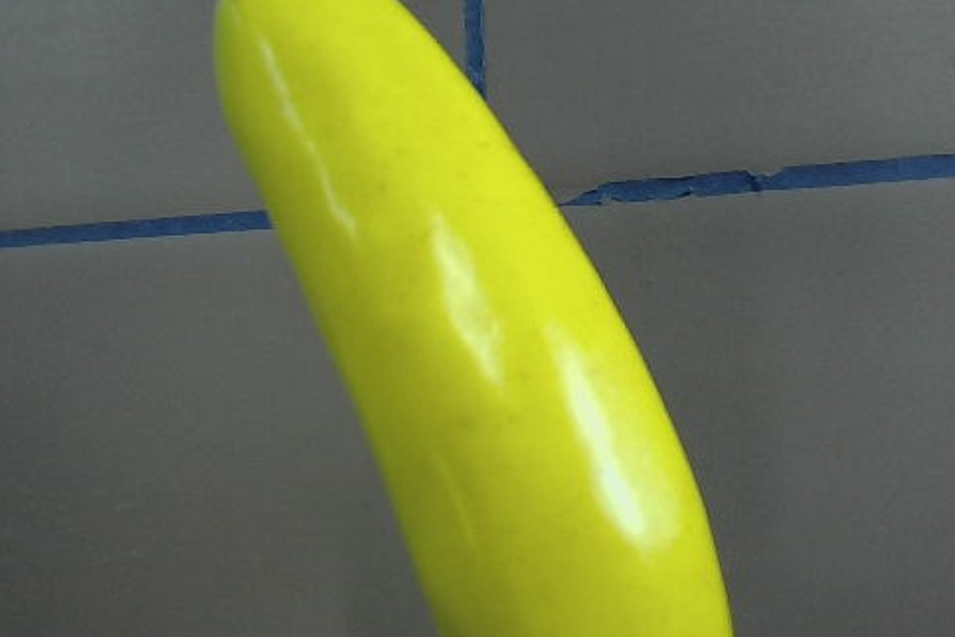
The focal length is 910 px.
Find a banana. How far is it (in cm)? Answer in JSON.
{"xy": [542, 489], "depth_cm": 11.4}
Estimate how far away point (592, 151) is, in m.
0.419
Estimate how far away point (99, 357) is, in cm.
48.8
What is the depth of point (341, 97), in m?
0.133
